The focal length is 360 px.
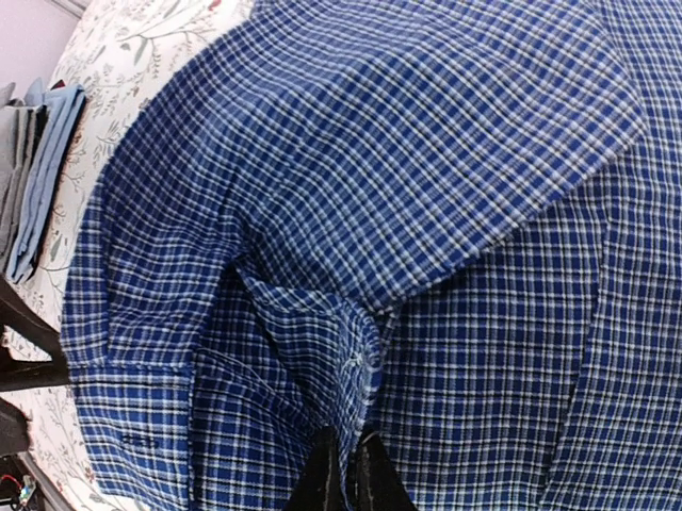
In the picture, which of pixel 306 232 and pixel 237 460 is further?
pixel 306 232

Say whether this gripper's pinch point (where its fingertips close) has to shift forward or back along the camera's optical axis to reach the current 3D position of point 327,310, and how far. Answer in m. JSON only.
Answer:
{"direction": "forward", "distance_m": 0.029}

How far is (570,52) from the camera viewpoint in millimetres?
96

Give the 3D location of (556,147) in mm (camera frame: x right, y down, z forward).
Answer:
(68, -34, 98)

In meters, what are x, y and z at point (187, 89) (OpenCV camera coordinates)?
(-0.072, -0.075, 0.145)

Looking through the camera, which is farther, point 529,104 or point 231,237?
point 231,237

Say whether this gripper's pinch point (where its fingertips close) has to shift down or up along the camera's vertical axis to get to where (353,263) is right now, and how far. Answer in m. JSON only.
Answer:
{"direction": "up", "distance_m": 0.049}

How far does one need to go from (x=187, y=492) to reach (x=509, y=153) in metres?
0.158

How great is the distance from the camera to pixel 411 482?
113 mm

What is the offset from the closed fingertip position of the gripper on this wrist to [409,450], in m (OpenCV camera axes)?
(0.023, 0.019, 0.023)

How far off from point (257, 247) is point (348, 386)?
73 mm

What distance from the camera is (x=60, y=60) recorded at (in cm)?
42.9

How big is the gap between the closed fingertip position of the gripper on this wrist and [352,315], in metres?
0.039

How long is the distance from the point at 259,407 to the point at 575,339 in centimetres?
11.5

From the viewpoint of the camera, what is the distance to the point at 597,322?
105 mm

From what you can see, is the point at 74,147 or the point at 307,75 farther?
the point at 74,147

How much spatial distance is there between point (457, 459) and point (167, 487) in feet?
0.338

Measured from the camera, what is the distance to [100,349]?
0.357 feet

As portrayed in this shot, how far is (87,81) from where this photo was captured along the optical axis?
0.329 metres

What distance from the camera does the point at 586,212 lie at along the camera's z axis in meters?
0.111

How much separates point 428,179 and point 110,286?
4.97 inches

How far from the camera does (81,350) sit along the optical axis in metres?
0.107

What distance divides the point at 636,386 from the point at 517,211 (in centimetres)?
8.0

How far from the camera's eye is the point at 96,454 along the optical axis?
0.345 ft

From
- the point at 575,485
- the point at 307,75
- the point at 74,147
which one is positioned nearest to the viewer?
the point at 575,485

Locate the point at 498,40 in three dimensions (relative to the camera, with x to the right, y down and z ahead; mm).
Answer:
(59, -81, 113)

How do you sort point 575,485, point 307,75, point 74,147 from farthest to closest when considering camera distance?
1. point 74,147
2. point 307,75
3. point 575,485
